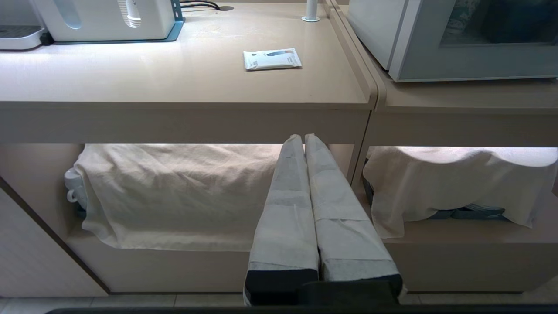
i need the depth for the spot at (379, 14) The depth is 62.8 centimeters.
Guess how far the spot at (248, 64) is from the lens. It's about 63.1 centimeters away.
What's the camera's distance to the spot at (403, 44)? Close to 52.7 centimeters.
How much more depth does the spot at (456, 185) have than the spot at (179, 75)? That's about 23.4 centimeters.
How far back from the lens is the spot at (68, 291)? 107.6 centimeters from the camera.
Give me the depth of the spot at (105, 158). 86.9 centimeters.
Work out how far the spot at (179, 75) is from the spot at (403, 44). roughly 45.1 centimeters
